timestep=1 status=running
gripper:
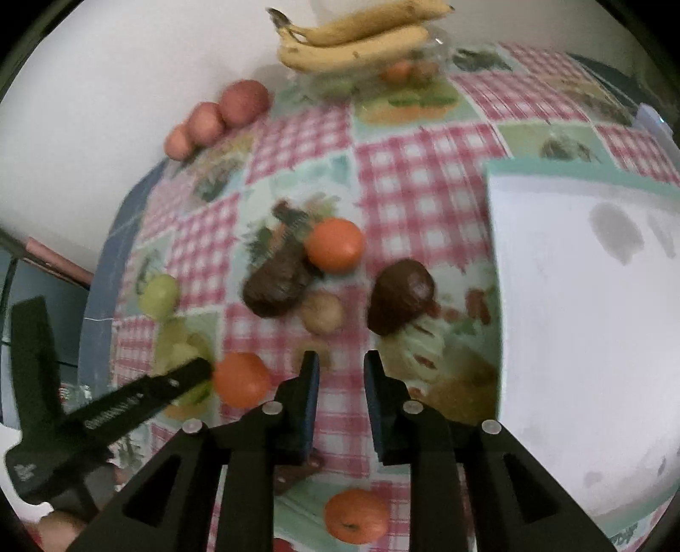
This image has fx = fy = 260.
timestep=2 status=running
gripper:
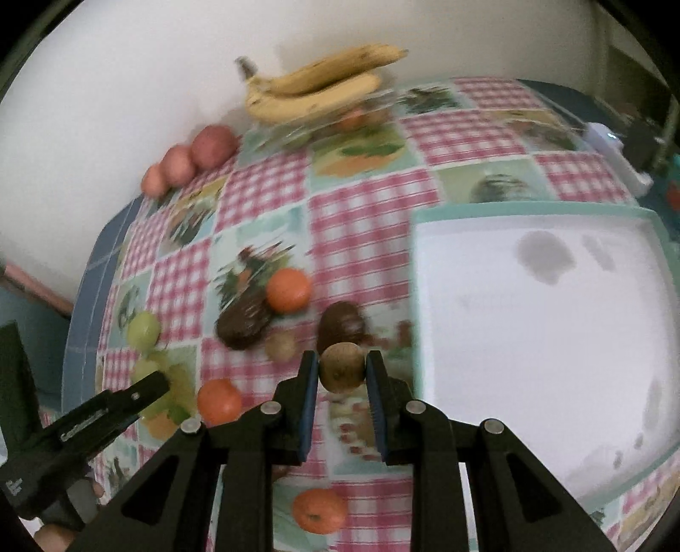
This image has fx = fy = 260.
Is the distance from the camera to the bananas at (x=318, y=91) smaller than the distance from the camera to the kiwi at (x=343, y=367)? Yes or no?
No.
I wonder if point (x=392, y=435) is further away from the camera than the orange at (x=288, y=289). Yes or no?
No.
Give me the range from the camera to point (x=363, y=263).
209 millimetres.
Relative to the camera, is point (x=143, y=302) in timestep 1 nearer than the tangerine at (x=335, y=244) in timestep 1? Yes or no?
No.
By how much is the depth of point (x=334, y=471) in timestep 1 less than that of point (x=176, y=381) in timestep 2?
88 millimetres.
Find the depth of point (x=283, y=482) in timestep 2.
154 millimetres.
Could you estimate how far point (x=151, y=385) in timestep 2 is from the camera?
146 millimetres.
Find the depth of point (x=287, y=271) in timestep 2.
194 millimetres.
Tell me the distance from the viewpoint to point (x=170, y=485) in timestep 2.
46 millimetres.
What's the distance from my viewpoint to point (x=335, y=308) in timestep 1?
148 millimetres.
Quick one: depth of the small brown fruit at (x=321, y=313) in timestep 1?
146 millimetres.
